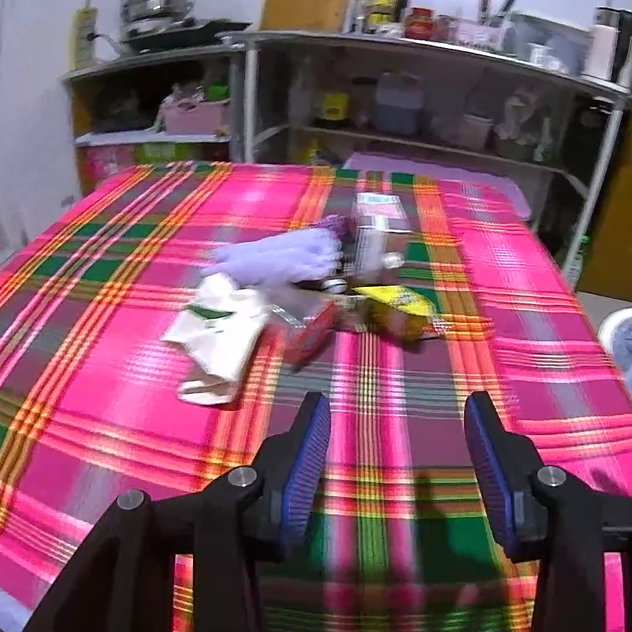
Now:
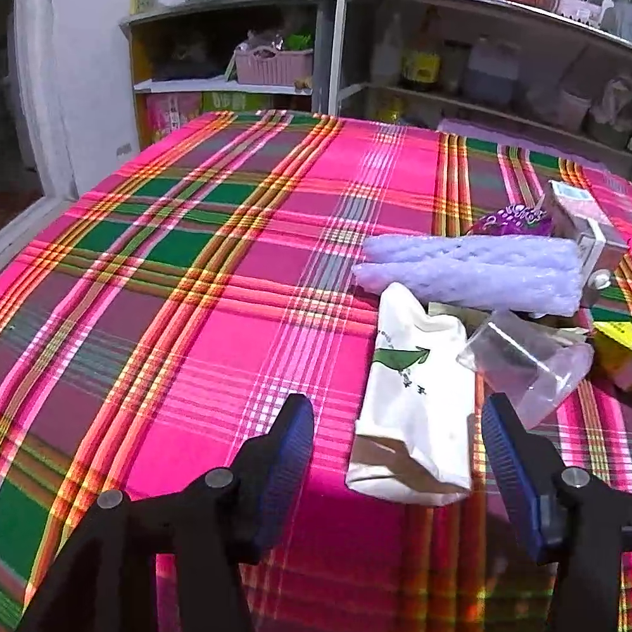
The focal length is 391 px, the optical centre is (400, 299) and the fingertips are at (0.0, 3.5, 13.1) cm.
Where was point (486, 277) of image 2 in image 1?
[273, 261]
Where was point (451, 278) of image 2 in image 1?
[254, 266]
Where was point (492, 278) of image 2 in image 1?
[276, 262]
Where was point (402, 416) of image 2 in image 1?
[193, 340]
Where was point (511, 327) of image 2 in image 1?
[293, 294]
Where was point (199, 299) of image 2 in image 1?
[112, 300]
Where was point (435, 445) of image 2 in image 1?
[214, 359]
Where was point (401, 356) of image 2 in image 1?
[209, 313]
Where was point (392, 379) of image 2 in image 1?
[197, 322]
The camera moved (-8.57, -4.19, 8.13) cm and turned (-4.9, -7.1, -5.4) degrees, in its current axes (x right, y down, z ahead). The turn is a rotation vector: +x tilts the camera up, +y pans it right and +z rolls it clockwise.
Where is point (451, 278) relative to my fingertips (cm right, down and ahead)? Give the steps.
In image 1: (254, 266)
Lens distortion: too large to triangulate
Depth by eye ~ 16.2 cm
Right of the camera = (x - centre x) * depth / focal length = (451 - 400) * 16.2 / 391 = 2.1 cm
Down from the camera = (y - centre y) * depth / focal length = (278 - 299) * 16.2 / 391 = -0.9 cm
Offset = (right, down, depth) - fingertips = (2.1, -0.9, 16.2) - (0.0, 3.5, 13.1) = (2.1, -4.4, 3.1) cm
Would closing now pinch that exact spot? no
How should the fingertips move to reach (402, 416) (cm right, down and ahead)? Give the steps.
In image 1: (193, 340)
Lens distortion: too large to triangulate
Depth by eye ~ 11.6 cm
Right of the camera = (x - centre x) * depth / focal length = (402 - 400) * 11.6 / 391 = 0.1 cm
Down from the camera = (y - centre y) * depth / focal length = (416 - 299) * 11.6 / 391 = 3.5 cm
Offset = (right, down, depth) - fingertips = (0.1, 3.5, 11.6) - (0.0, 3.5, 13.1) = (0.1, 0.0, -1.5) cm
Would closing now pinch that exact spot? yes
